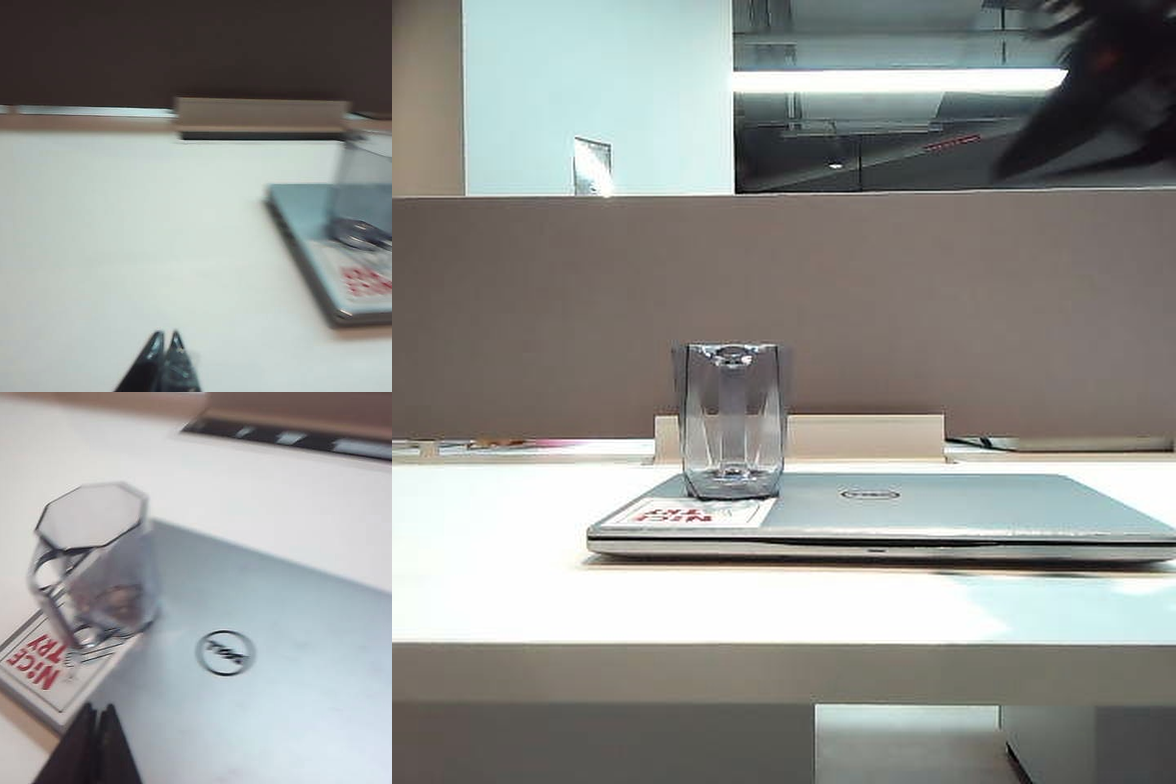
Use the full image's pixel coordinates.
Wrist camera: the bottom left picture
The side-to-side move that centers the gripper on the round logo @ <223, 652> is 0.066 m right.
